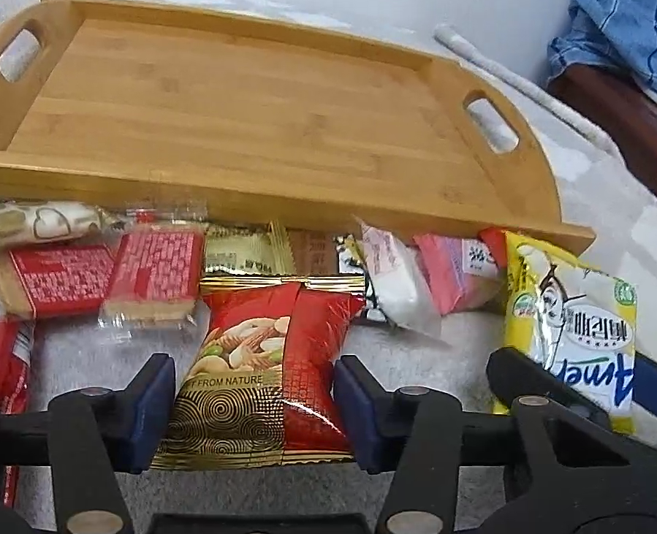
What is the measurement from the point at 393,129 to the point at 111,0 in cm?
25.8

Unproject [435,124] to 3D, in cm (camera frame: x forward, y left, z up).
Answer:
(40.0, -8.3, 10.7)

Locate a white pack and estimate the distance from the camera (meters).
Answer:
[391, 280], 0.238 meters

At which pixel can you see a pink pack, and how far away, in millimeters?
(454, 262), 266 millimeters

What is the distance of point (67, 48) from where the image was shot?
34.3 centimetres

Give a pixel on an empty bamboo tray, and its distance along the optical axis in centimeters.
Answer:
[233, 104], 33.7 centimeters

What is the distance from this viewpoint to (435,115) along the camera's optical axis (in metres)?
0.415

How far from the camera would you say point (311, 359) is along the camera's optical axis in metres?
0.153

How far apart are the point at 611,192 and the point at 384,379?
341mm

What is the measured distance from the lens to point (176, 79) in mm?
344

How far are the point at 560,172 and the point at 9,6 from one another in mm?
526

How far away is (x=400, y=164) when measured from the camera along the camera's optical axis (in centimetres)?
33.8

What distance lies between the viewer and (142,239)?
22.0cm

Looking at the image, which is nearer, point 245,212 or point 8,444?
point 8,444

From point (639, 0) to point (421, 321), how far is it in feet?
2.473

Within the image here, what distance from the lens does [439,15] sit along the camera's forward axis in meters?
0.745

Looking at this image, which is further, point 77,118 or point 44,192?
point 77,118

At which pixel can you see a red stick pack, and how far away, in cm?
[9,357], 16.3 cm

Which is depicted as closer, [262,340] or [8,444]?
[8,444]

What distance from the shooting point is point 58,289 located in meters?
0.186

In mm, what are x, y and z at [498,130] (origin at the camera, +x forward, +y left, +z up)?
(454, -151, 117)
